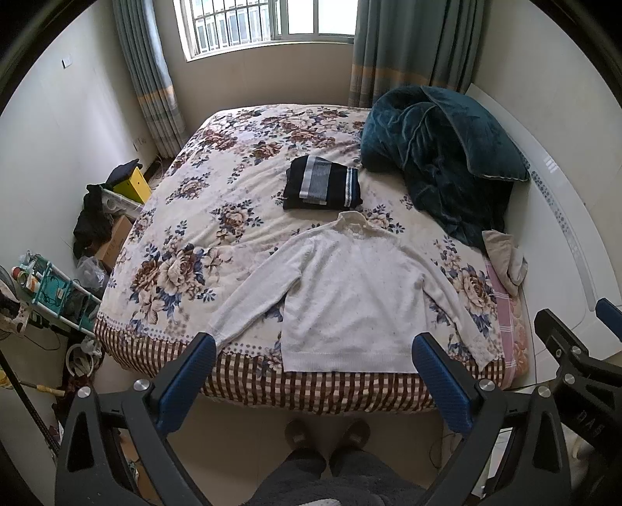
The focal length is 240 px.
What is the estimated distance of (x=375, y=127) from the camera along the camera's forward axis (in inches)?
40.32

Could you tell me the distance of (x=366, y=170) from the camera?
3.544 feet

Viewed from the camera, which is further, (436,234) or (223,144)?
(223,144)

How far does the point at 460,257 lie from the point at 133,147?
108.18 inches

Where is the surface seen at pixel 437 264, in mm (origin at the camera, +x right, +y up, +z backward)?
(476, -4, -825)

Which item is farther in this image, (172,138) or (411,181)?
(172,138)

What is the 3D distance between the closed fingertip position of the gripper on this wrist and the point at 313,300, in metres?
0.615

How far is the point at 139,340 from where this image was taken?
2.215ft

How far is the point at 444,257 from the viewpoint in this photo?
0.840 metres

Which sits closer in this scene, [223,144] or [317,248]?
[317,248]

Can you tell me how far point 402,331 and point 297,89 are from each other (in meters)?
1.913

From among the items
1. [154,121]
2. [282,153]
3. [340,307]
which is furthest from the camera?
[154,121]

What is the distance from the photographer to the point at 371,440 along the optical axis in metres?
0.878

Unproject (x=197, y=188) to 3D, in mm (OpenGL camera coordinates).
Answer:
(-567, 368, -1047)

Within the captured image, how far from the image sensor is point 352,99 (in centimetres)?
150.5

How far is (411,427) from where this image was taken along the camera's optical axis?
0.899 m

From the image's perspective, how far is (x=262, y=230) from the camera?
90.0 centimetres

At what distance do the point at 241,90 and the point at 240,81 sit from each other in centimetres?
9.1

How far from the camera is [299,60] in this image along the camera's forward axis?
4.478ft

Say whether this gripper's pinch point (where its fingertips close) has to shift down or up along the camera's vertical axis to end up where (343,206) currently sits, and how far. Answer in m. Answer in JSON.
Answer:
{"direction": "up", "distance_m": 0.257}

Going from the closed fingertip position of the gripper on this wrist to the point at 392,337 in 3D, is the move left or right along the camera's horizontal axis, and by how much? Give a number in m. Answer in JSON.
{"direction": "right", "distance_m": 0.243}

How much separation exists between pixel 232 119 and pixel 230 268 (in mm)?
1229

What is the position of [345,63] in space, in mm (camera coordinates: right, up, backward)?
(248, 1514, -1334)

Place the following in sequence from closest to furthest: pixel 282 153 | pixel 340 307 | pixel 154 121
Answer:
pixel 340 307 < pixel 282 153 < pixel 154 121

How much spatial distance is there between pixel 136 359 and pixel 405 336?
945 mm

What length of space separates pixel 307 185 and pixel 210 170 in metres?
0.582

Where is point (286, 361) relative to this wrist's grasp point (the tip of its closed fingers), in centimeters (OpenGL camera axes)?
(-7.2, -24.3, -50.8)
